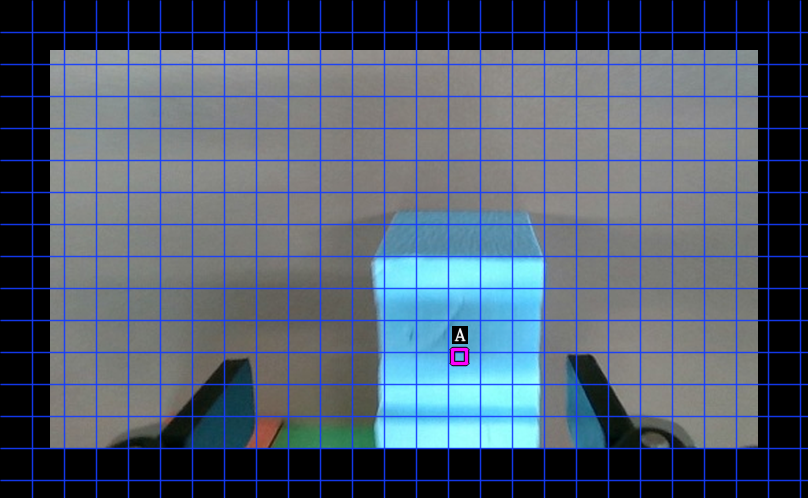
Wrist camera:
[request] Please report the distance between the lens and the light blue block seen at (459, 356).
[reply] 0.190 meters.
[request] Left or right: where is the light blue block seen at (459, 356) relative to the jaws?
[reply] Right.
